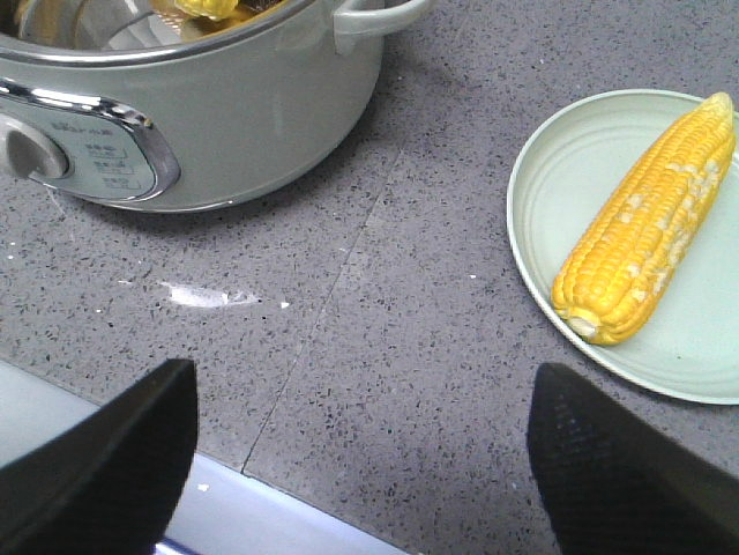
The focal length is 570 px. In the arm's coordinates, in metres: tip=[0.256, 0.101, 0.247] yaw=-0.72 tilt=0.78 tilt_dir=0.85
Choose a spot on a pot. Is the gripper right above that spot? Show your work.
Pot: at (170, 124)
Where the gripper would land: (363, 465)
Error right in the picture: about -0.089 m
Error up in the picture: about 0.135 m
Picture right, in the arm's axes = (cos(yaw), sin(yaw)) = (cos(-0.72), sin(-0.72)) = (0.752, -0.659)
Picture up, in the arm's axes = (-sin(yaw), cos(yaw)) = (0.659, 0.752)
Move = error right * picture right + error up * picture up = -0.089 * (0.752, -0.659) + 0.135 * (0.659, 0.752) = (0.022, 0.160) m
Target = tip + move = (0.256, 0.101) + (0.022, 0.160) = (0.278, 0.261) m
Distance to move = sqrt(0.022^2 + 0.160^2) = 0.162 m
Lined up (within 0.02 m)? 0.162 >= 0.02, so no
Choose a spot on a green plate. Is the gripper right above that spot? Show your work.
Green plate: at (575, 158)
Where the gripper would land: (363, 465)
Error right in the picture: about 0.130 m
Error up in the picture: about 0.183 m
Picture right, in the arm's axes = (cos(yaw), sin(yaw)) = (cos(-0.72), sin(-0.72)) = (0.752, -0.659)
Picture up, in the arm's axes = (-sin(yaw), cos(yaw)) = (0.659, 0.752)
Move = error right * picture right + error up * picture up = 0.130 * (0.752, -0.659) + 0.183 * (0.659, 0.752) = (0.218, 0.052) m
Target = tip + move = (0.256, 0.101) + (0.218, 0.052) = (0.474, 0.153) m
Distance to move = sqrt(0.218^2 + 0.052^2) = 0.224 m
Lined up (within 0.02 m)? 0.224 >= 0.02, so no
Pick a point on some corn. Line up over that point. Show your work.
Corn: at (617, 272)
Where the gripper would land: (363, 465)
Error right in the picture: about 0.123 m
Error up in the picture: about 0.088 m
Picture right, in the arm's axes = (cos(yaw), sin(yaw)) = (cos(-0.72), sin(-0.72)) = (0.752, -0.659)
Picture up, in the arm's axes = (-sin(yaw), cos(yaw)) = (0.659, 0.752)
Move = error right * picture right + error up * picture up = 0.123 * (0.752, -0.659) + 0.088 * (0.659, 0.752) = (0.150, -0.015) m
Target = tip + move = (0.256, 0.101) + (0.150, -0.015) = (0.406, 0.086) m
Distance to move = sqrt(0.150^2 + (-0.015)^2) = 0.151 m
Lined up already (within 0.02 m)? 0.151 >= 0.02, so no
